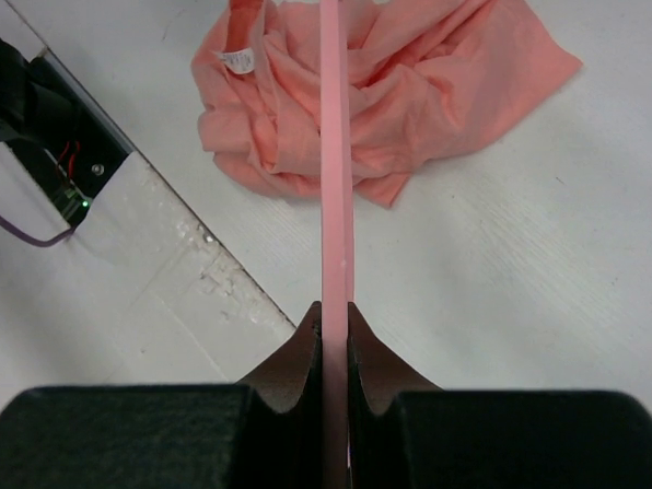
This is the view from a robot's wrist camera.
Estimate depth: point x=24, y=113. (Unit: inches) 17.4 inches
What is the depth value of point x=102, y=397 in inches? 1.3 inches
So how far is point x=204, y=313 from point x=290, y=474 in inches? 16.9 inches
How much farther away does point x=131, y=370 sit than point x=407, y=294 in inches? 3.0 inches
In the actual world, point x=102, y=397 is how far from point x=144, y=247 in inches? 19.5 inches
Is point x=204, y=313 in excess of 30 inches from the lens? no
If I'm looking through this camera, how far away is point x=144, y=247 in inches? 19.4 inches
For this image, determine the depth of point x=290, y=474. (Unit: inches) 2.2 inches
